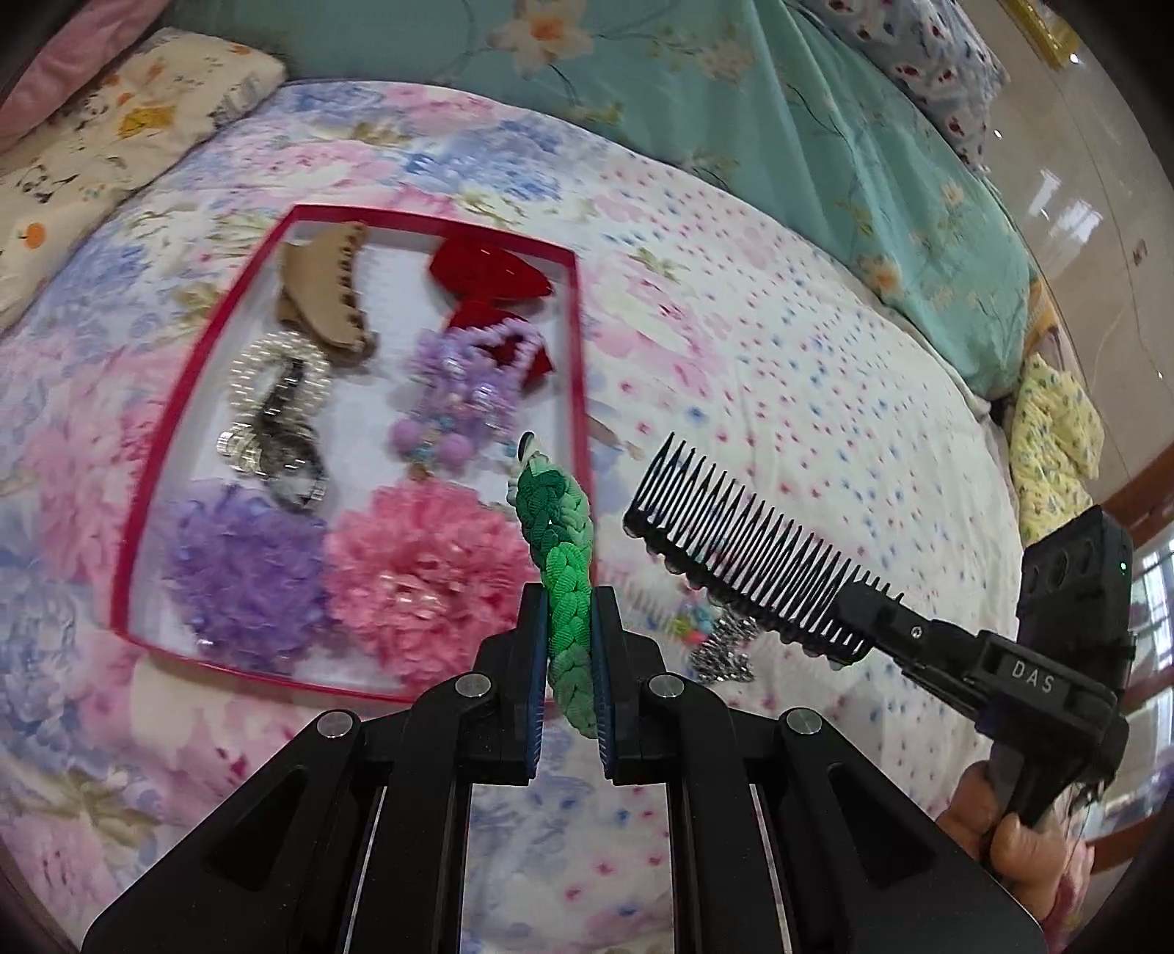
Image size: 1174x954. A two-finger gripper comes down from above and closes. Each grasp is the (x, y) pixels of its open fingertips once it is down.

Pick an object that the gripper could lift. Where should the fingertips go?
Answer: [[404, 351], [533, 429]]

